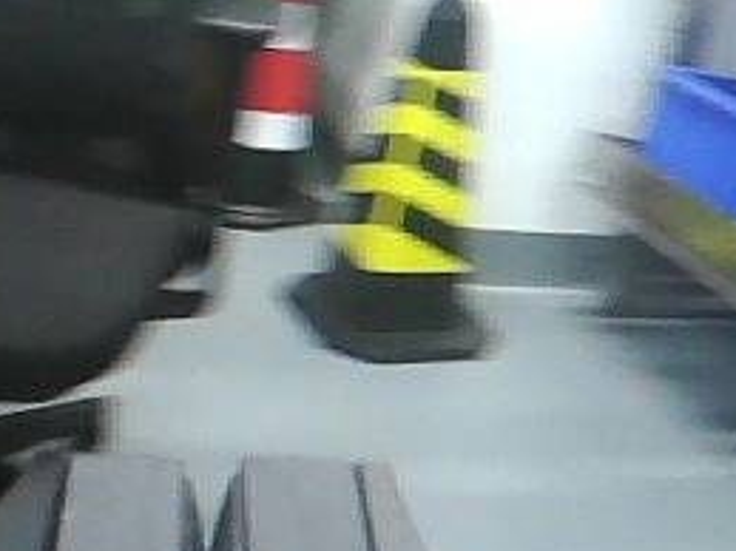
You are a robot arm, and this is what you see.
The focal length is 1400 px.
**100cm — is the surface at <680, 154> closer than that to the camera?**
no

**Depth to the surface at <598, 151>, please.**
~285cm

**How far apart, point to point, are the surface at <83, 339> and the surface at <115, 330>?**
~5cm

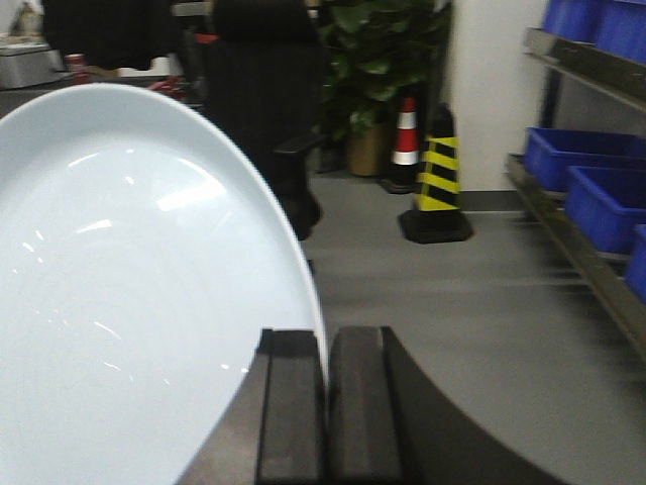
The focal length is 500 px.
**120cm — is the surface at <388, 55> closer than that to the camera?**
no

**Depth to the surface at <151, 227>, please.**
~18cm

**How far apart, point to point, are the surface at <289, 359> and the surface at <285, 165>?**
~166cm

